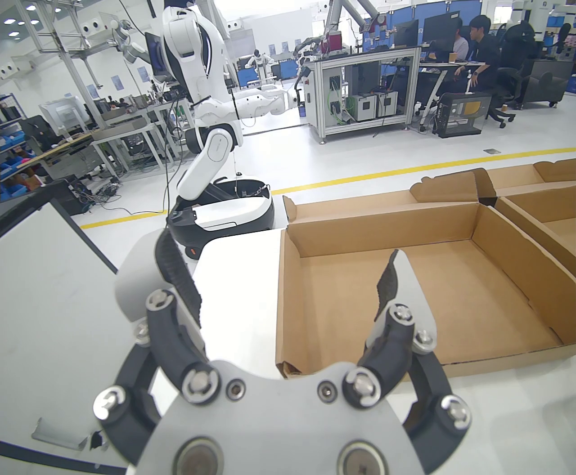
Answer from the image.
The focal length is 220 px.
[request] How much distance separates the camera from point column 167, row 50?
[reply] 82.6 cm
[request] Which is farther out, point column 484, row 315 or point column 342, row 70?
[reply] point column 342, row 70
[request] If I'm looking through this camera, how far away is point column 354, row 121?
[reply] 281.4 cm
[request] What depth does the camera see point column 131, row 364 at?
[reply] 7.5 cm
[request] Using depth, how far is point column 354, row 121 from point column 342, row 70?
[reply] 60.8 cm
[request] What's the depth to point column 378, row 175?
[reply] 202.7 cm
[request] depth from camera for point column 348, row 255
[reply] 37.2 cm
